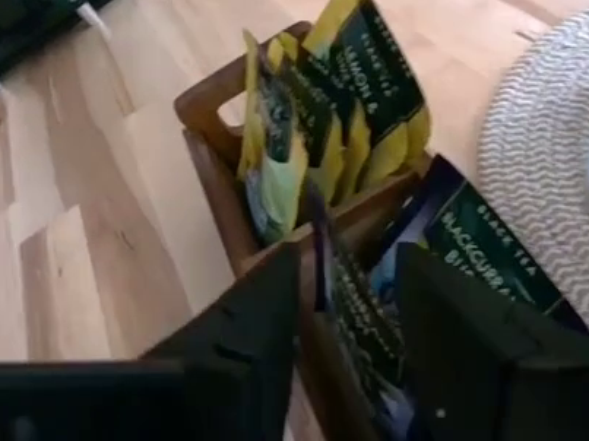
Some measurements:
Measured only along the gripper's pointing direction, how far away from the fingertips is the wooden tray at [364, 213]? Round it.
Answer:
5 centimeters.
